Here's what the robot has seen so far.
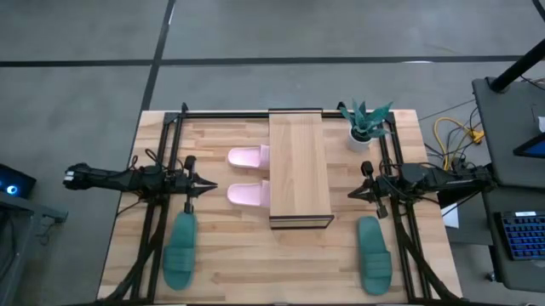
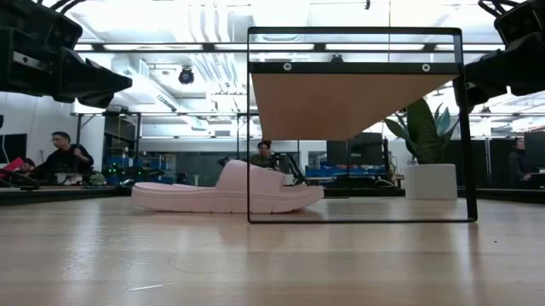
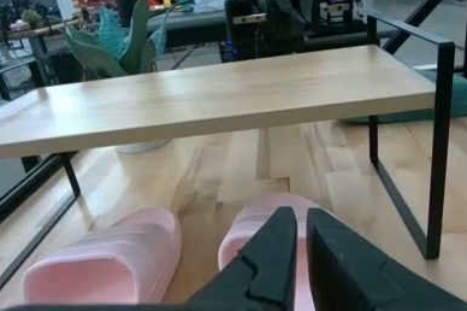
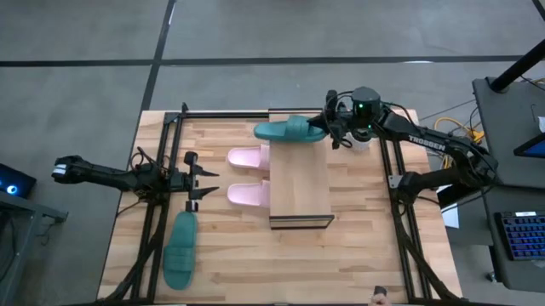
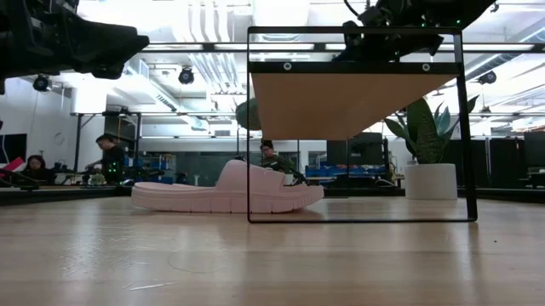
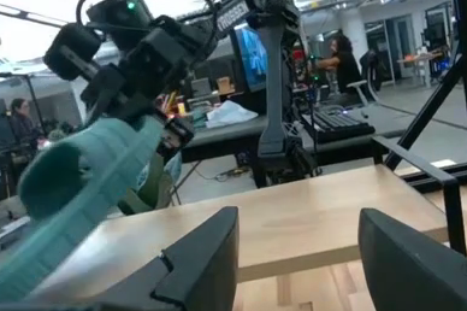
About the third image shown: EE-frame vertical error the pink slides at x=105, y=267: down: 16.2 cm
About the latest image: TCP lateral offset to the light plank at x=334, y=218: right: 5.8 cm
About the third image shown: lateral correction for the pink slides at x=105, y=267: left
